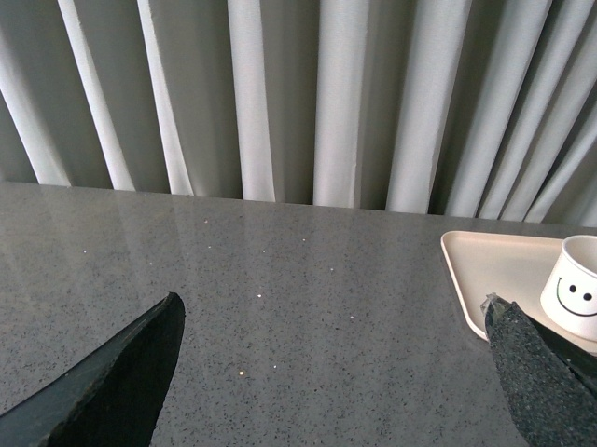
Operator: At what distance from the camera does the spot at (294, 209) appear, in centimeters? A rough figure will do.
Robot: 66 cm
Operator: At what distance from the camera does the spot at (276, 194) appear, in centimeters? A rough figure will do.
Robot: 67 cm
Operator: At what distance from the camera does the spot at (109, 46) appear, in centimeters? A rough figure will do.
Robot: 57 cm
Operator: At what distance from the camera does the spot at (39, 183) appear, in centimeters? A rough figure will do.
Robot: 73 cm
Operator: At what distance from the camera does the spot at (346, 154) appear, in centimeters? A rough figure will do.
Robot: 61 cm
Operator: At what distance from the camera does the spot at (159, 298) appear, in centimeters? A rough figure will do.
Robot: 46 cm
